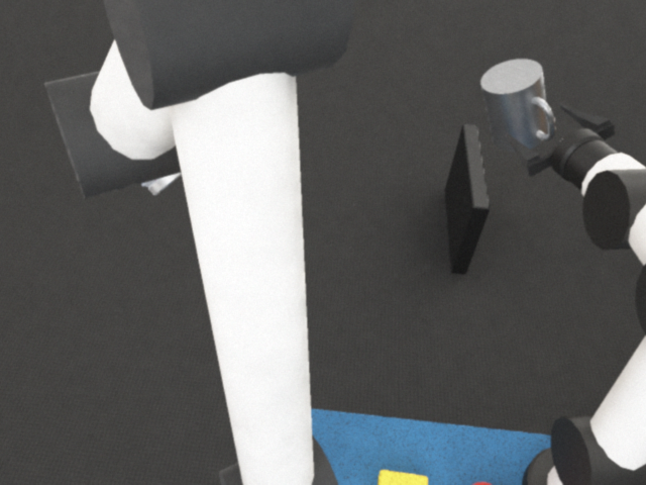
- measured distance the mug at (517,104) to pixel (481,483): 0.5m.
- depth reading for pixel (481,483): 0.8m.
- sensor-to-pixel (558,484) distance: 0.8m.
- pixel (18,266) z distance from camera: 2.0m.
